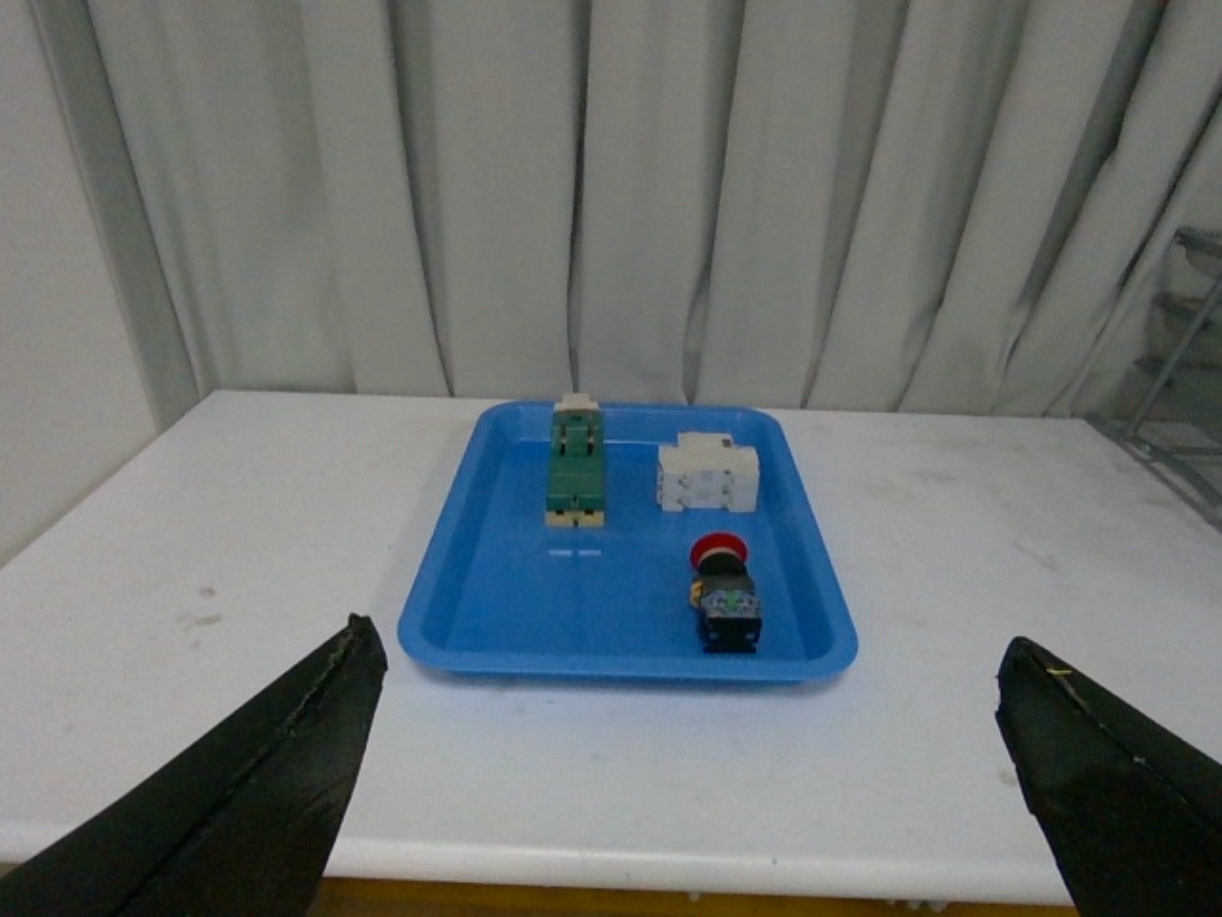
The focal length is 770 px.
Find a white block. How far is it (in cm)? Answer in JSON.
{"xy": [707, 476], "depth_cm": 58.3}
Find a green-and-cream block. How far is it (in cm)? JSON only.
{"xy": [575, 469], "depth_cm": 58.9}
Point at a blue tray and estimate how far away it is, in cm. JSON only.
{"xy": [499, 575], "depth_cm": 52.2}
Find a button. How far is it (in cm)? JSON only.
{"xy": [726, 598], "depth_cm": 45.8}
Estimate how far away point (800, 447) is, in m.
0.695
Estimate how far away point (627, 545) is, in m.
0.555
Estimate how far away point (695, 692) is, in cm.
43.8
